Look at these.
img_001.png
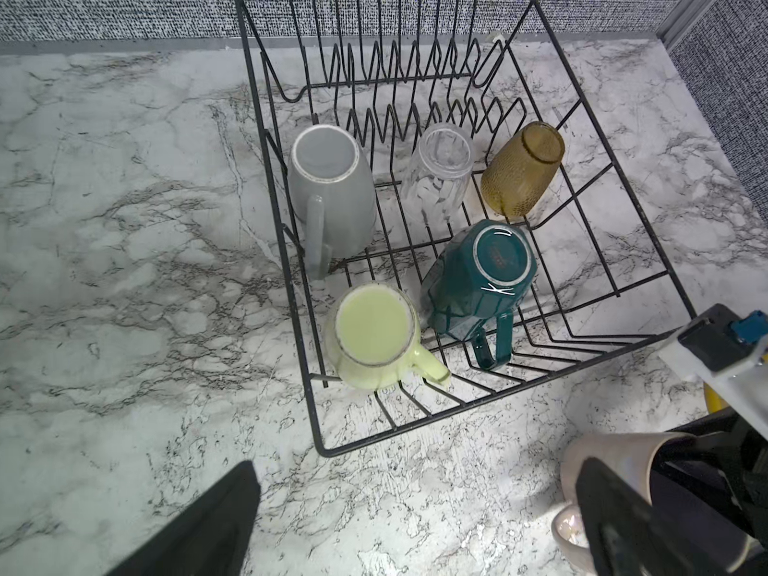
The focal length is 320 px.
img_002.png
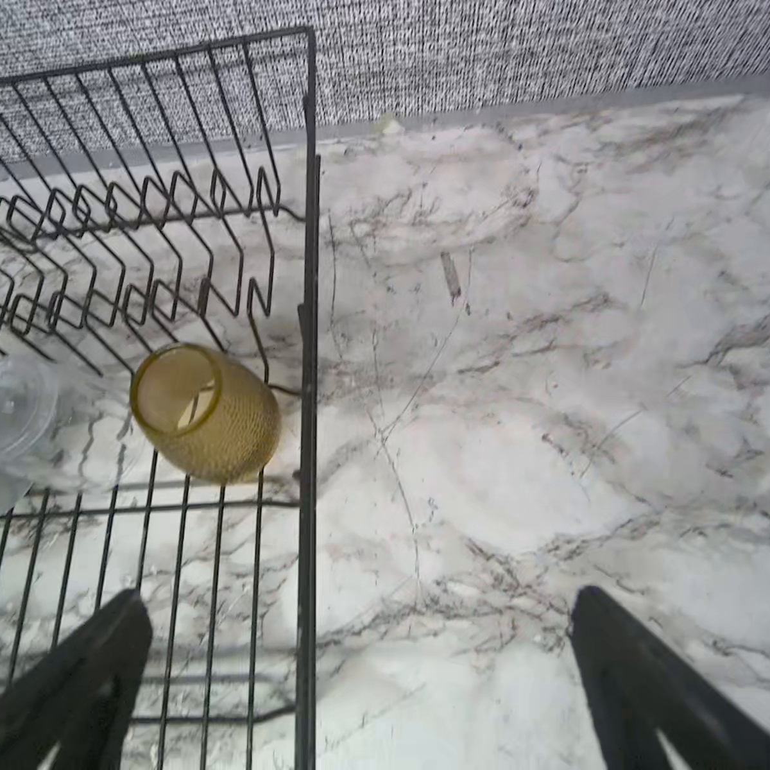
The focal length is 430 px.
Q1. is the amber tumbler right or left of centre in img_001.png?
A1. Right

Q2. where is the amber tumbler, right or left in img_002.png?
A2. Left

